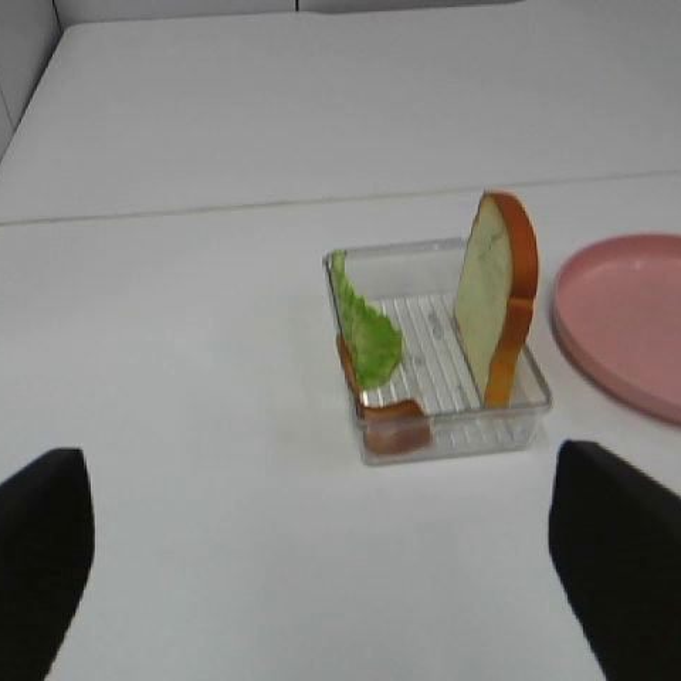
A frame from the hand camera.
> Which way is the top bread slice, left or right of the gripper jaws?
Right.
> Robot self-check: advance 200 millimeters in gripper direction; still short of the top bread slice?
Yes.
